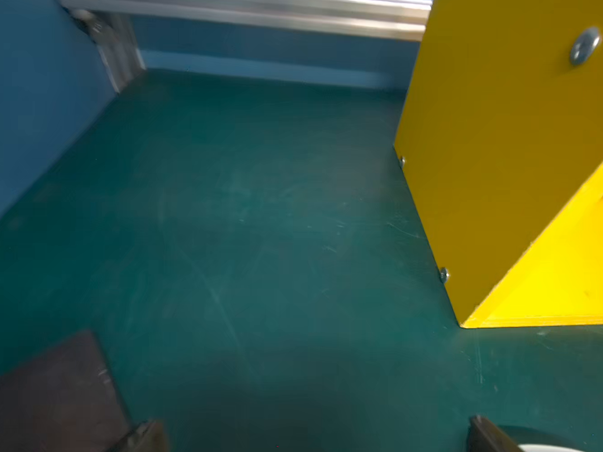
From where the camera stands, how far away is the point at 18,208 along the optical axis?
252 mm

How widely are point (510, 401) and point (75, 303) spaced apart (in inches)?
10.56

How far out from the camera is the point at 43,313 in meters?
0.193

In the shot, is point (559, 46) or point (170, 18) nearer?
point (559, 46)

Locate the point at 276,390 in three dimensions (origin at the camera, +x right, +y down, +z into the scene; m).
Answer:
(-0.014, 0.086, 0.163)

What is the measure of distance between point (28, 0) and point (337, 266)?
0.367 m

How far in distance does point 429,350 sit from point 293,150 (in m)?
0.213

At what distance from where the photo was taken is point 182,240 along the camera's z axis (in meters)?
0.233

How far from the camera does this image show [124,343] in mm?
180

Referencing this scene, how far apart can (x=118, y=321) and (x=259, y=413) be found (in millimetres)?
104

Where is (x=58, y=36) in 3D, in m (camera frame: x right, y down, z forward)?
(-0.249, -0.181, 0.342)

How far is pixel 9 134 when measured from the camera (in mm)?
287

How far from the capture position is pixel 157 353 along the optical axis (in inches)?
6.93

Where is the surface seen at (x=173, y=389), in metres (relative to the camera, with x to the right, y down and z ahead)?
(-0.070, 0.084, 0.163)

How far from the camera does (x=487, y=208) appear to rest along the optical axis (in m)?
0.161

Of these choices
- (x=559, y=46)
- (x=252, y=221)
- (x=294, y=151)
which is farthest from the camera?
(x=294, y=151)

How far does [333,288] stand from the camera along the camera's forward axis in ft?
0.673

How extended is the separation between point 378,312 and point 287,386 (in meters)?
0.072

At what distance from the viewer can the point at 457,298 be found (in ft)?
0.623

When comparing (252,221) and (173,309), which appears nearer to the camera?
(173,309)

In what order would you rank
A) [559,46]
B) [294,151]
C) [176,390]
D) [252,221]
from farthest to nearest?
[294,151], [252,221], [176,390], [559,46]

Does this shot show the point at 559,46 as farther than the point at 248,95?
No

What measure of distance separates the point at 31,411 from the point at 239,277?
0.123 m
